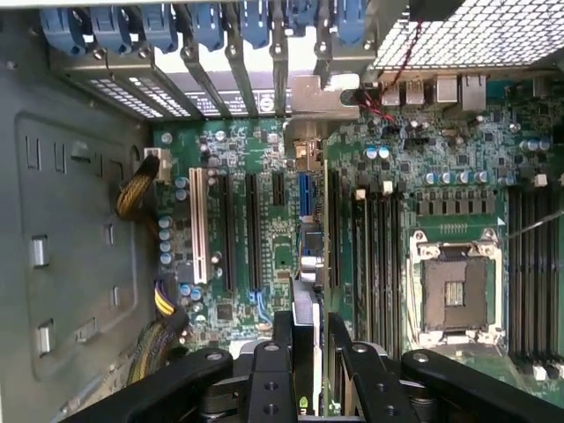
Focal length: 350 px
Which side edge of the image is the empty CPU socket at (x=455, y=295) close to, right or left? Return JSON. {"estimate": "right"}
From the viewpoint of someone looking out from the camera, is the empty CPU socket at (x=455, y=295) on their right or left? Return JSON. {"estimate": "right"}
